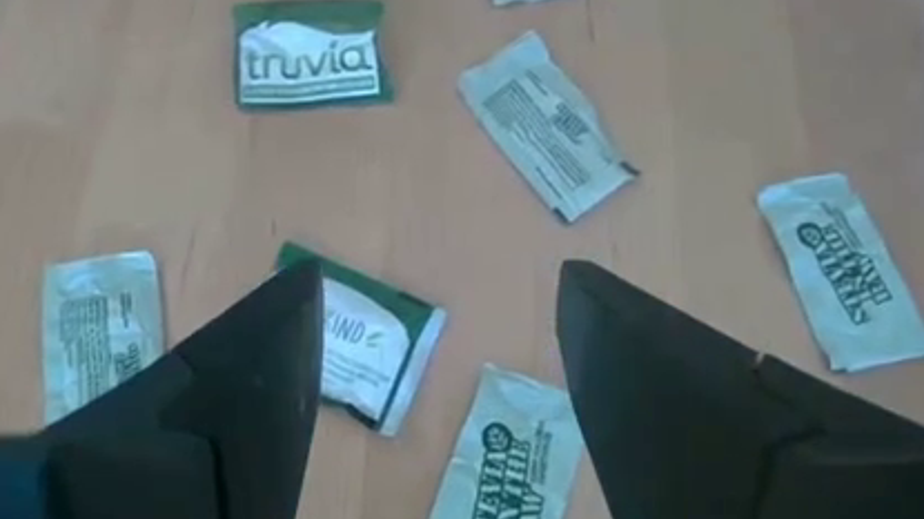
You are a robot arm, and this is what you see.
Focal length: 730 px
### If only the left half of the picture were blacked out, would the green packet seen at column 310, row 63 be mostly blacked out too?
yes

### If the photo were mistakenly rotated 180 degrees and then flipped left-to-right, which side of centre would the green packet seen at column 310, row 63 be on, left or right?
left

